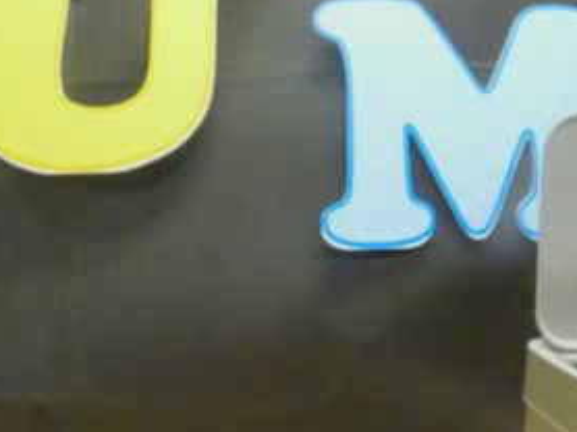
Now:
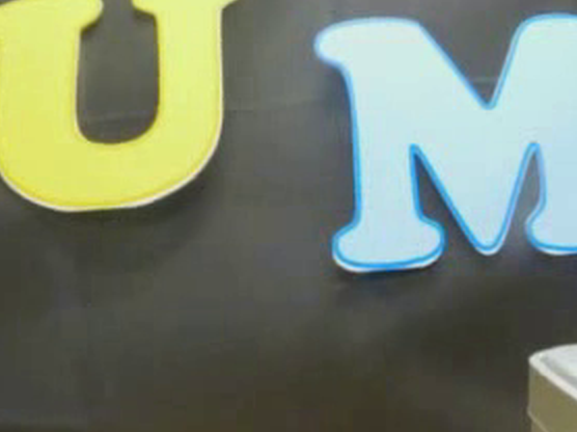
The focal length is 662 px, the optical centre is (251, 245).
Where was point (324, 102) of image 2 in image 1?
[319, 77]
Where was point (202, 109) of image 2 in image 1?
[193, 76]
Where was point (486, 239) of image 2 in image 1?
[477, 224]
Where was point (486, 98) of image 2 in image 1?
[483, 83]
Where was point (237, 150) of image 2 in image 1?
[227, 120]
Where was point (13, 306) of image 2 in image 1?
out of view
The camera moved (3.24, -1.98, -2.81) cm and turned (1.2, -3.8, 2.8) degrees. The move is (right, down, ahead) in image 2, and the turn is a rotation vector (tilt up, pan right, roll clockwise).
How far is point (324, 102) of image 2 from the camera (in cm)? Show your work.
Match in image 1: (319, 77)
Lens distortion: too large to triangulate
Estimated depth ≈ 80.2 cm
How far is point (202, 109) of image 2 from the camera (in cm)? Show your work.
Match in image 1: (193, 76)
Lens distortion: too large to triangulate
Estimated depth ≈ 80.8 cm
